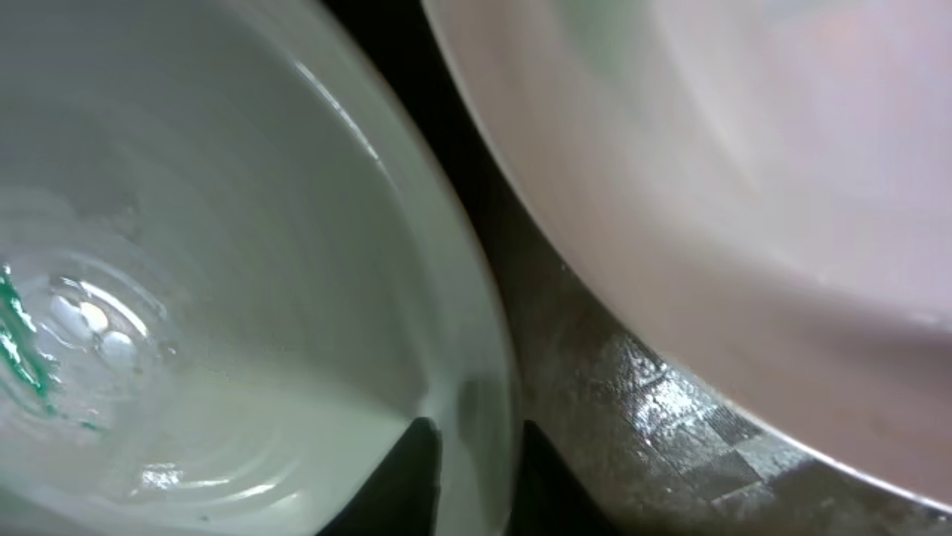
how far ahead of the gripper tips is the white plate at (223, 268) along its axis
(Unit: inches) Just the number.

0.4

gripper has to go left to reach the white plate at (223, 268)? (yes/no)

yes

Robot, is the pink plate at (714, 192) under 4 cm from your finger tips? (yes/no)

no

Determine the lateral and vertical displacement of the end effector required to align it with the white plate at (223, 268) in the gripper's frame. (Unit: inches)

left 1.8, up 1.3

